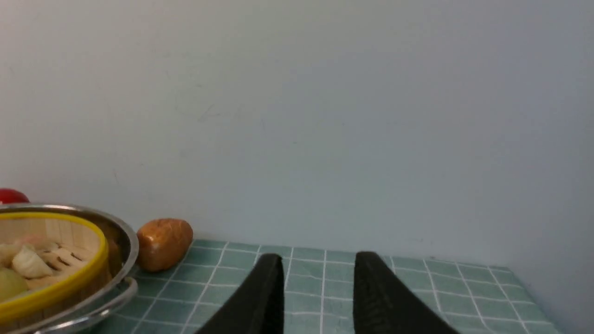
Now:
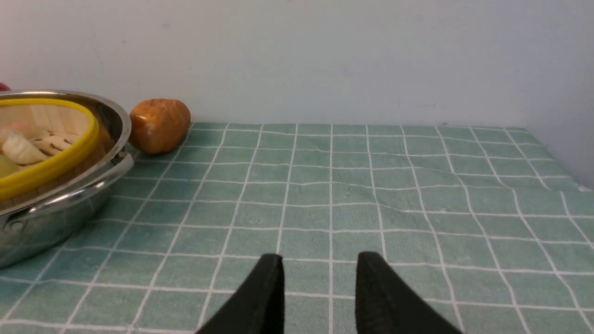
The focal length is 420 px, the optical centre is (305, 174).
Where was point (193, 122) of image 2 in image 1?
[194, 239]
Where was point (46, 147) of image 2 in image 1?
[53, 261]
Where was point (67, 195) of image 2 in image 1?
[72, 322]
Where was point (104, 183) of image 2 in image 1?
[108, 310]
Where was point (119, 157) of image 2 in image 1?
[125, 281]
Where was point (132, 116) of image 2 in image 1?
[140, 235]
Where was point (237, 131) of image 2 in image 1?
[235, 250]
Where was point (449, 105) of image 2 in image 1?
[436, 241]
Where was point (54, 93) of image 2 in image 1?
[69, 208]
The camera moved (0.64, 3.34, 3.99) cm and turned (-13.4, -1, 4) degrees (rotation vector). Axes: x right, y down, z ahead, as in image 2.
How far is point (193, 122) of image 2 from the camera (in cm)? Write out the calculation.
Match in image 1: (194, 239)
Lens distortion: small
Corrected for the turn = (194, 239) rotated by (13.4, 1, -4) degrees = (204, 147)
Shift in y = 147 - 122 = 25 px
Pixels from centre = 147 - 174 = -27 px
Depth = (focal length * move down - pixels from centre * move ahead) / shift = (420 * 3.34 - (-27) * 3.99) / 25 = (1402.8 - (-107.73)) / 25 = 1510.53 / 25 = 60.4 cm
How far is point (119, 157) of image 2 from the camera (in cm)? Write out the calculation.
Match in image 1: (125, 281)
Lens distortion: small
Corrected for the turn = (125, 281) rotated by (13.4, 1, -4) degrees = (144, 192)
Shift in y = 192 - 157 = 35 px
Pixels from centre = 192 - 174 = 18 px
Depth = (focal length * move down - pixels from centre * move ahead) / shift = (420 * 3.34 - 18 * 3.99) / 35 = (1402.8 - 71.82) / 35 = 1330.98 / 35 = 38.0 cm
